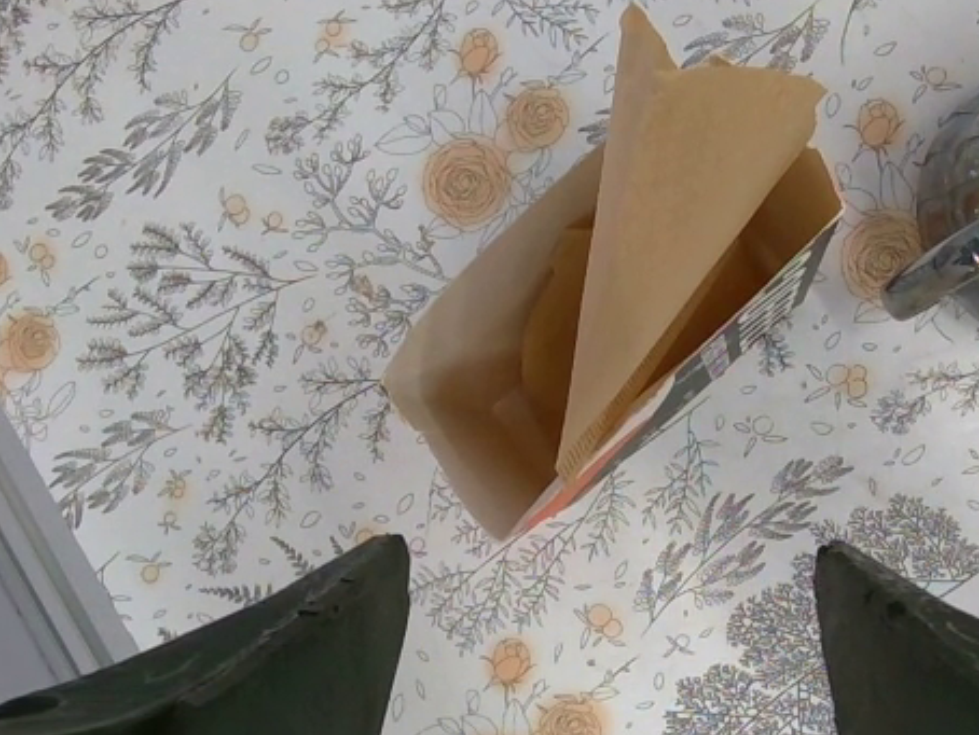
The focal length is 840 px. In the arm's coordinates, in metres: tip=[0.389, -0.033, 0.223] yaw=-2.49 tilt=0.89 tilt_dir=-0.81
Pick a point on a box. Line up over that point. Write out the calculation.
Box: pixel (704, 210)
Spot straight below the gripper: (672, 506)
Gap right in the picture ≈ 0.016 m
Gap up in the picture ≈ 0.072 m
Picture right, in the arm's axes = (cos(yaw), sin(yaw)) = (cos(-2.49), sin(-2.49)) = (-0.795, -0.606)
Picture up, in the arm's axes = (-sin(yaw), cos(yaw)) = (0.606, -0.795)
Move = gap right × picture right + gap up × picture up = 0.016 × (-0.795, -0.606) + 0.072 × (0.606, -0.795) = (0.031, -0.067) m
Target = tip + move = (0.389, -0.033) + (0.031, -0.067) = (0.420, -0.100) m
Length of the move = √(0.031² + (-0.067)²) = 0.074 m
Already lined up (within 0.02 m)? 0.074 ≥ 0.02, so no
